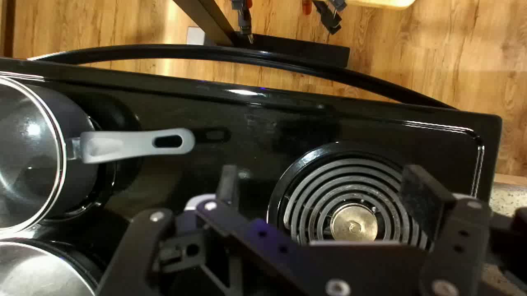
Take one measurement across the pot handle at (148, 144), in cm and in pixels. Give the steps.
Actual size ≈ 13.3 cm
Endpoints: (79, 148), (194, 143)
Apparent size = √((194 − 79)² + (148 − 143)²) = 115 px
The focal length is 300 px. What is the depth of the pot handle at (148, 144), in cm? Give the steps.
Distance from the camera = focal length × actual size ÷ apparent size = 300 × 13.3 ÷ 115 = 34.7 cm
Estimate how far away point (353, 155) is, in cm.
40.9
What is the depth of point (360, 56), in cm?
125.4
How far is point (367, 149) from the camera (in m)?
0.408
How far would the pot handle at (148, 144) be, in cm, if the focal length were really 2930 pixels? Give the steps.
Distance from the camera = focal length × actual size ÷ apparent size = 2930 × 13.3 ÷ 115 = 338.9 cm
